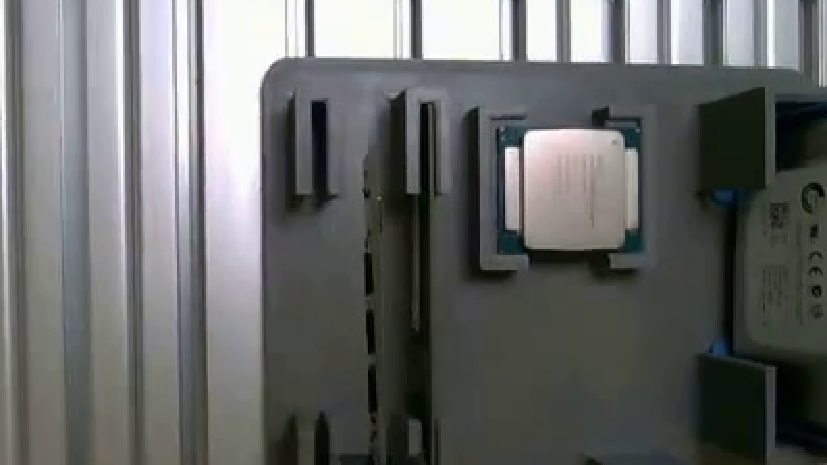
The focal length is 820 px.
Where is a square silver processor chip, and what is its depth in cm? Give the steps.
Position in the image: (574, 169)
Endpoints: (575, 129), (575, 250)
Apparent size = 250 - 129 = 121 px
Real size: about 4.2 cm
Depth = focal length * real size / apparent size = 820 * 4.2 / 121 = 28.5 cm
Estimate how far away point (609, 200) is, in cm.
28.3
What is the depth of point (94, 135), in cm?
28.6
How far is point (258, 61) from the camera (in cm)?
29.0
